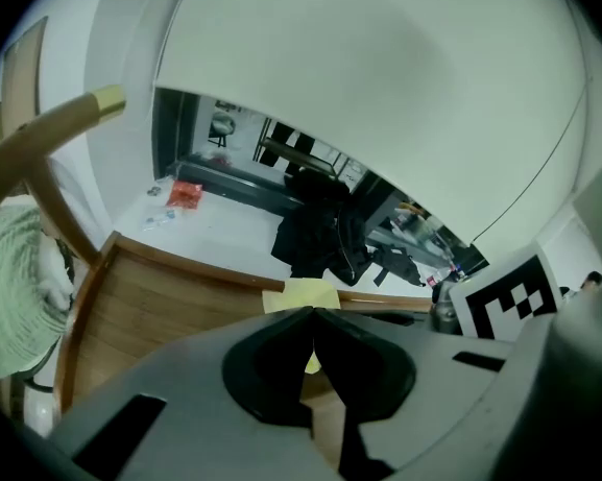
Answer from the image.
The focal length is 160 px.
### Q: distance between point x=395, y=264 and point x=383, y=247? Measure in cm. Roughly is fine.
11

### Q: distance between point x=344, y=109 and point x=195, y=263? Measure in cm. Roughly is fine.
44

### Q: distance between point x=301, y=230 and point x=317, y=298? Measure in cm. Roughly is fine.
40

